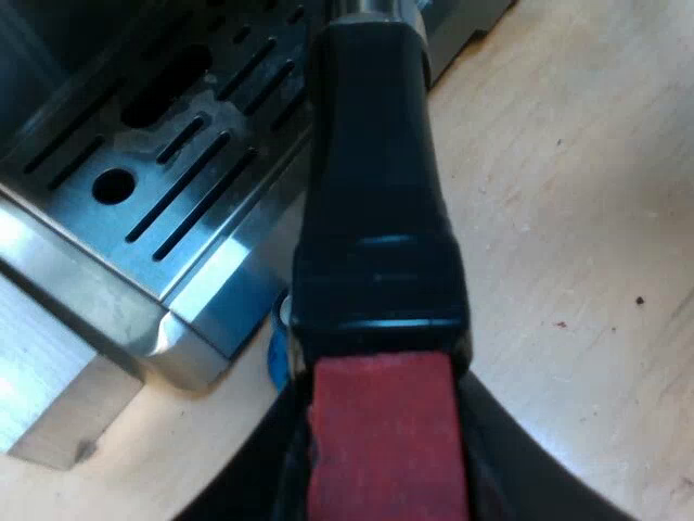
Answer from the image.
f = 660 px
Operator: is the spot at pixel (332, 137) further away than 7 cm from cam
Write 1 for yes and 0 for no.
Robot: 1
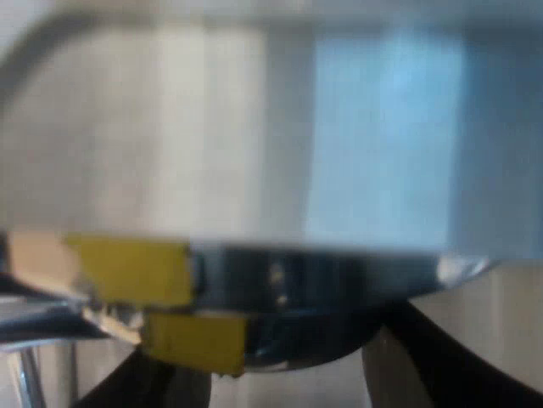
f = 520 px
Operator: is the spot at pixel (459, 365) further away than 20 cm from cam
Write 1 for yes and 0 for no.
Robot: 0
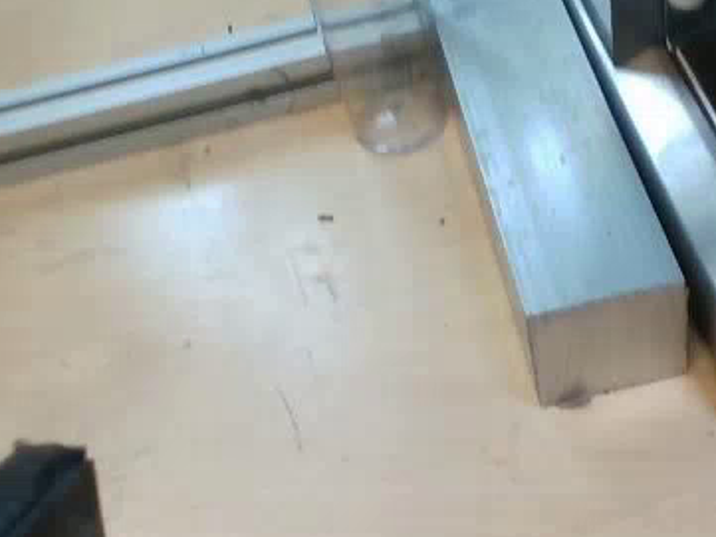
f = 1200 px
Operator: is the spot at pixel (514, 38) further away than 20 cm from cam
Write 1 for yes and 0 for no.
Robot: 1
